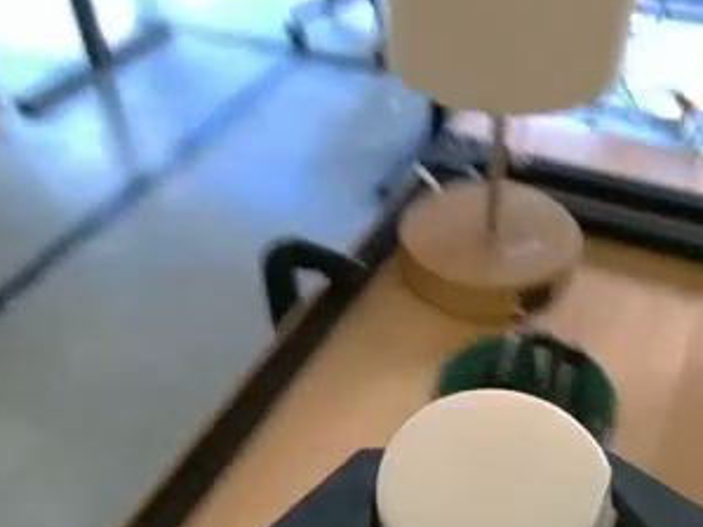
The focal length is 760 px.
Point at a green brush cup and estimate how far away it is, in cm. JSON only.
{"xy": [530, 365], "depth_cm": 38.7}
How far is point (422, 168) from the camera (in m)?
0.686
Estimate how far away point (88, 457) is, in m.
1.544
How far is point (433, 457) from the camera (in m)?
0.086
